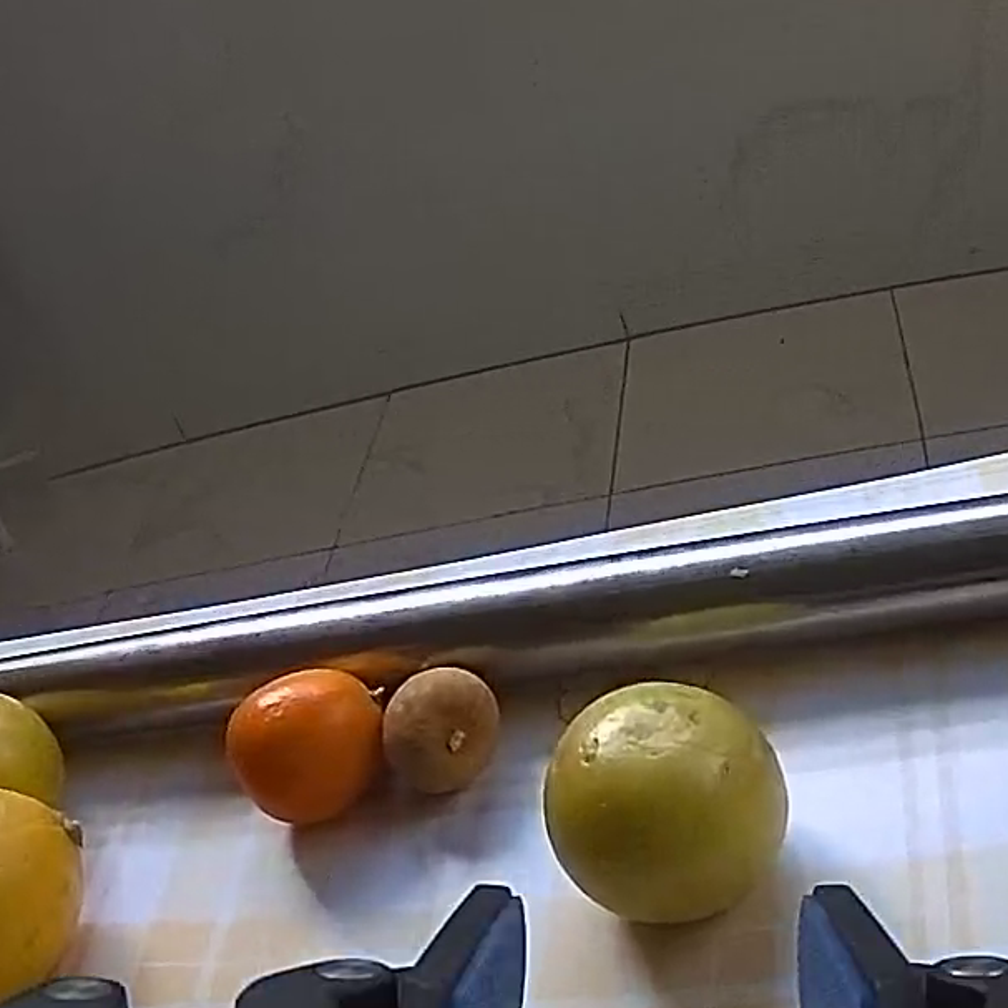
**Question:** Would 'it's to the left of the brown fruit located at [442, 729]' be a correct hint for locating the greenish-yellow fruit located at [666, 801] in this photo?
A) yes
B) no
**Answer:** B)

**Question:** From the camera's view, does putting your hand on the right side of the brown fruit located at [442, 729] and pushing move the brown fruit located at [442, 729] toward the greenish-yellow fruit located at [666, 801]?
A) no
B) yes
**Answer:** A)

